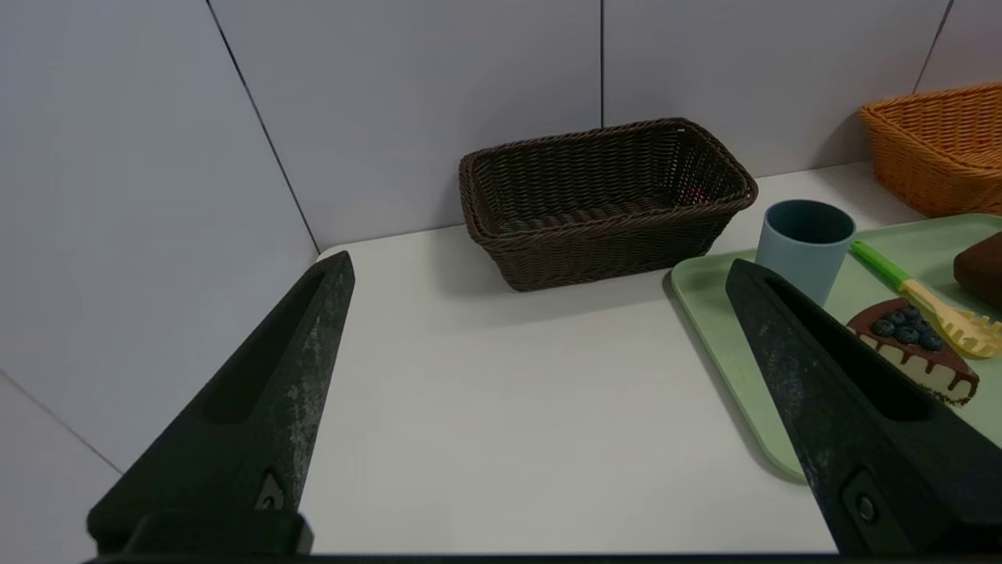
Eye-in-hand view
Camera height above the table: 37.6 centimetres.
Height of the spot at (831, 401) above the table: 29.9 centimetres.
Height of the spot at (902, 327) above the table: 5.3 centimetres.
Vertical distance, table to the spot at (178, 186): 20.3 centimetres.
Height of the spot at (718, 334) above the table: 0.0 centimetres.
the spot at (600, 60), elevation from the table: 18.6 centimetres.
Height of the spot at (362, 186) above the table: 8.0 centimetres.
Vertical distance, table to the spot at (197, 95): 24.8 centimetres.
